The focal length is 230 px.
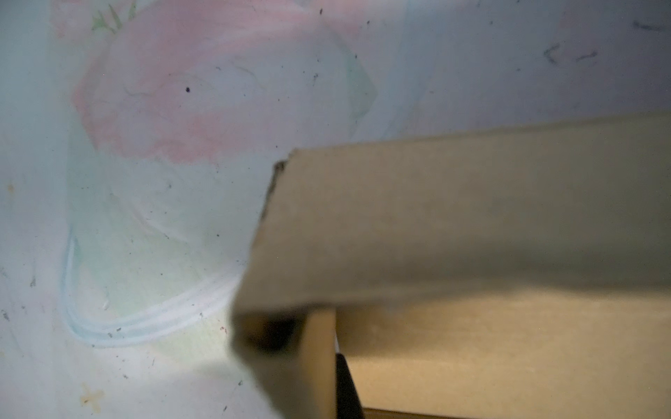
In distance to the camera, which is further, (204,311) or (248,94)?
(204,311)

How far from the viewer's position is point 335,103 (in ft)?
0.36

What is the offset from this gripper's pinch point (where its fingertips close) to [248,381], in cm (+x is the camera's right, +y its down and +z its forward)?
(-4.7, 3.7, 5.1)

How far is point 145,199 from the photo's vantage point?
0.14m

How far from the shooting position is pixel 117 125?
133mm

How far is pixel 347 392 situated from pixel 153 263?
0.447ft

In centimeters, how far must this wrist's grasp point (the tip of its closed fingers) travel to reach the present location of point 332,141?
9.3

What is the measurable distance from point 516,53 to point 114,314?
10.11 inches

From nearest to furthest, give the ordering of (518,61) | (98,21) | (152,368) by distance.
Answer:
1. (518,61)
2. (98,21)
3. (152,368)

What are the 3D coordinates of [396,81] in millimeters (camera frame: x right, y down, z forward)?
(31, -62, 105)

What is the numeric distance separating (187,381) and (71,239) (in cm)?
11.5

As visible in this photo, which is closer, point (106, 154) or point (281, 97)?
point (281, 97)

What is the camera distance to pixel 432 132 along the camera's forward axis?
106mm

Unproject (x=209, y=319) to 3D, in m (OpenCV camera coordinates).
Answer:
(-0.071, 0.051, 0.143)

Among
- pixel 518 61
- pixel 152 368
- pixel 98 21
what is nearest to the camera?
pixel 518 61

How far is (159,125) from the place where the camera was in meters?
0.13

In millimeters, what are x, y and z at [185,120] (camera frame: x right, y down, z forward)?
(-75, -54, 126)

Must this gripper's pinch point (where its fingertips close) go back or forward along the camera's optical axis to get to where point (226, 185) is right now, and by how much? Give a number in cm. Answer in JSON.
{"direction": "forward", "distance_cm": 3.3}

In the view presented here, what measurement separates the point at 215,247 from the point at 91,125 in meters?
0.10

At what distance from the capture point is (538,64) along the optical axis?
0.312ft

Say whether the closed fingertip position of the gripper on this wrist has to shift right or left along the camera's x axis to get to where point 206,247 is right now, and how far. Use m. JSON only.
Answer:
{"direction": "left", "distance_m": 0.068}

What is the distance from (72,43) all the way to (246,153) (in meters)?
0.11

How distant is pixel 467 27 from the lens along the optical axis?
9.7 centimetres

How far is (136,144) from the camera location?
0.13 meters

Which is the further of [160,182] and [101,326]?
[101,326]

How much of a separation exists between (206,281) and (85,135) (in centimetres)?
10.7

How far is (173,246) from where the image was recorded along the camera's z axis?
140 mm
